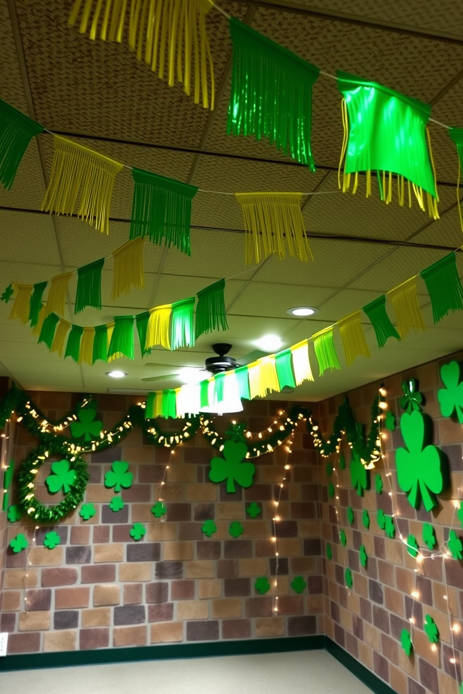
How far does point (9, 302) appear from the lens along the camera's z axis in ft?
7.11

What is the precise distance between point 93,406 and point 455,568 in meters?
2.96

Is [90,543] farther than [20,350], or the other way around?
[90,543]

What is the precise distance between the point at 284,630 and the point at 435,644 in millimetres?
1737

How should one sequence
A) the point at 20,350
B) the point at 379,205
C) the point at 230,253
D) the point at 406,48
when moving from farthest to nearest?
the point at 20,350, the point at 230,253, the point at 379,205, the point at 406,48

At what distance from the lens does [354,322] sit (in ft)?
5.47

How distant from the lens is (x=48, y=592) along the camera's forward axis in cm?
410

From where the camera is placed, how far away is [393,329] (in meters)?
1.53

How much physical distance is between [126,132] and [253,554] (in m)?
4.08

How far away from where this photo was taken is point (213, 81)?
615 millimetres

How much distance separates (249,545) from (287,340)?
2.47 meters

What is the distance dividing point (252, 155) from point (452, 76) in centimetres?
42

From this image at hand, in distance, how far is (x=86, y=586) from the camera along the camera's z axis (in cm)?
417

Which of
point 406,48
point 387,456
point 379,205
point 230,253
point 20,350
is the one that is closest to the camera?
point 406,48

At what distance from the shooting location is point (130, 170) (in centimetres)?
128

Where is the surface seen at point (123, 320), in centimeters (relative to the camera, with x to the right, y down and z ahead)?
(-38, -9, 186)

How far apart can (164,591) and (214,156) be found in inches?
156

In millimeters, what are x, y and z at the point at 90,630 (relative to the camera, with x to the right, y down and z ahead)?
(-1093, 2202, 4102)

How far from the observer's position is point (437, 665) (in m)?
2.93

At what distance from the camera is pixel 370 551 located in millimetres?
3771

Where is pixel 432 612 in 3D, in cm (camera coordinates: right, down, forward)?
(115, 152, 302)

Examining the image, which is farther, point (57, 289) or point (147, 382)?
point (147, 382)
